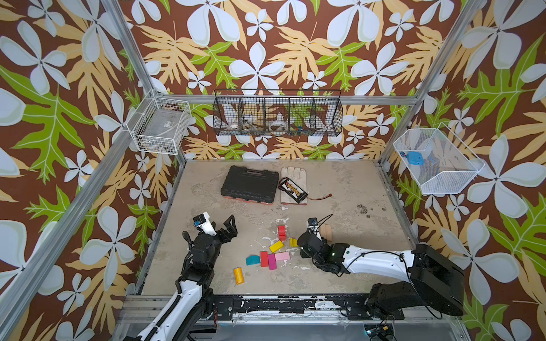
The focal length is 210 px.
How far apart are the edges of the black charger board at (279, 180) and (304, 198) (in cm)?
16.1
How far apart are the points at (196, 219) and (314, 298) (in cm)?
52.6
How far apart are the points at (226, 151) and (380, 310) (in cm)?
102.3
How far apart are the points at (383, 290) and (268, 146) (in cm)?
84.9
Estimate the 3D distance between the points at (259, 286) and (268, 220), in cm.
28.3
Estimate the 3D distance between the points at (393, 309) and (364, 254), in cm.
21.9
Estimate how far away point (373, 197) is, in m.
1.069
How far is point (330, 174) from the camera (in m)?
1.169
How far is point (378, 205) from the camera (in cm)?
103.9
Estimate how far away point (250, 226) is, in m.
0.977
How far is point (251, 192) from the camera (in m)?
1.015
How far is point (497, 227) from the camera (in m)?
0.611
